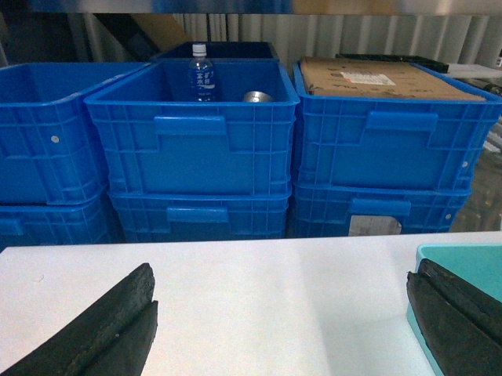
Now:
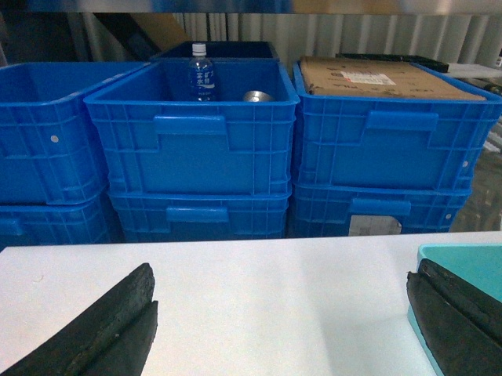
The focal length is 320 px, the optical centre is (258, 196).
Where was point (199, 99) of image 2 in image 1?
[199, 99]
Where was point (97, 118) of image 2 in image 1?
[98, 119]
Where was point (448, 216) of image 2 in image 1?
[448, 216]
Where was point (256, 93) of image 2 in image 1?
[256, 93]
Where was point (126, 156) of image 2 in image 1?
[126, 156]
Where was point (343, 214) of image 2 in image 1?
[343, 214]
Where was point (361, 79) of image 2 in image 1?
[360, 79]
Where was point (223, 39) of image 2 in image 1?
[224, 40]
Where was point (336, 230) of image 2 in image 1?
[336, 230]
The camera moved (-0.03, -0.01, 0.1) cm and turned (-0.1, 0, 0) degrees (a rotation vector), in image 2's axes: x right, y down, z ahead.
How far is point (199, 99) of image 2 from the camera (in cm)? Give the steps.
Same point in image 1: (199, 99)
Lens distortion: small
Without the rotation = (199, 99) rotated by (0.1, 0, 0) degrees = (199, 98)
Parallax in y = 98 - 99 = -1 px, too small to triangulate
Depth ≈ 76.2 cm
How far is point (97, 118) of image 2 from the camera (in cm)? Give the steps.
Same point in image 1: (98, 119)
Lens distortion: small
Without the rotation = (98, 119) rotated by (0.1, 0, 0) degrees = (98, 118)
Parallax in x = 98 - 97 = 1 px, too small to triangulate
Depth ≈ 46.0 cm
